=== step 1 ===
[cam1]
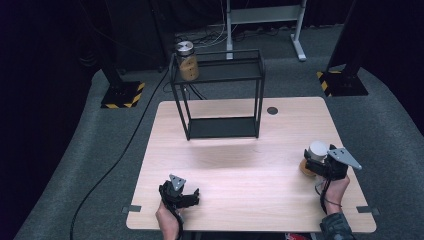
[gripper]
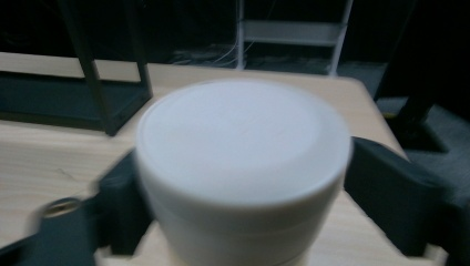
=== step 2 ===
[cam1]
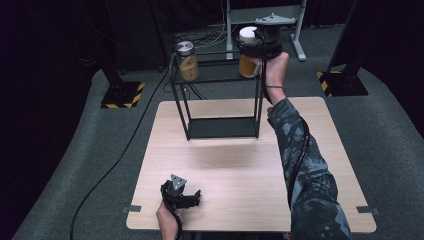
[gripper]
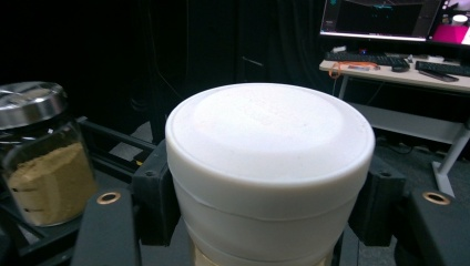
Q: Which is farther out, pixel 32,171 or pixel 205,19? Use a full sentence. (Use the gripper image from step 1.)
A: Comparing pixel 32,171 with pixel 205,19, the object at greater depth is pixel 205,19.
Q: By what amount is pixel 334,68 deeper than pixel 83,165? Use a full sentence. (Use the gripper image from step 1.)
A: Pixel 334,68 is more remote from the camera than pixel 83,165 by 1761 mm.
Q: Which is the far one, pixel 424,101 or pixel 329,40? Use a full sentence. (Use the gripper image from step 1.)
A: Given pixel 424,101 and pixel 329,40, the farther one from the lens is pixel 329,40.
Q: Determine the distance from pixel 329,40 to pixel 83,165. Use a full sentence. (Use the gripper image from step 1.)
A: The direct distance between pixel 329,40 and pixel 83,165 works out to 2080 mm.
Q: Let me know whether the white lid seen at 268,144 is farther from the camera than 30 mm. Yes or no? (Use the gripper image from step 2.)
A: yes
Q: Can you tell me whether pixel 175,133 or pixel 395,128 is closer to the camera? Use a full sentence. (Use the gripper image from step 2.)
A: From the camera's viewpoint, the closer of pixel 175,133 and pixel 395,128 is pixel 175,133.
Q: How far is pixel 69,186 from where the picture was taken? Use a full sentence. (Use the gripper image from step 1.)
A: The camera sees pixel 69,186 at a depth of 215 mm.
